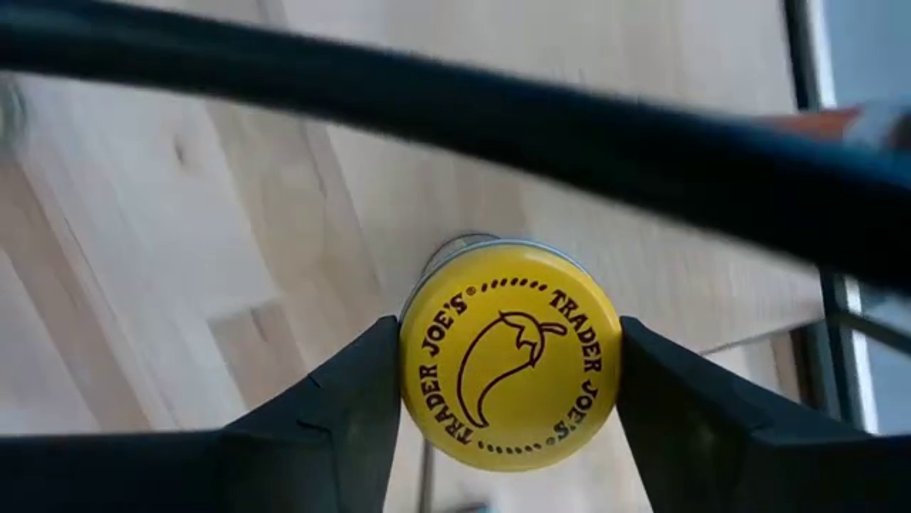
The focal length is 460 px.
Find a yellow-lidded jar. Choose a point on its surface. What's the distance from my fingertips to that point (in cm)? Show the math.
Where the fingertips would meet: at (508, 338), depth ≈ 10.9 cm
Yellow-lidded jar: at (508, 354), depth ≈ 8.7 cm
Ahead = object depth - fingertip depth = 8.7 - 10.9 = -2.2 cm
Right of the fingertips ≈ -0.2 cm
Down from the fingertips ≈ -0.1 cm
Total distance = sqrt(ahead^2 + right^2 + down^2) = sqrt((-2.2)^2 + (-0.2)^2 + (-0.1)^2) = 2.2 cm
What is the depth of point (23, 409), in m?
0.260
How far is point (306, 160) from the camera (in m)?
0.237
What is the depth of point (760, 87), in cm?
19.1
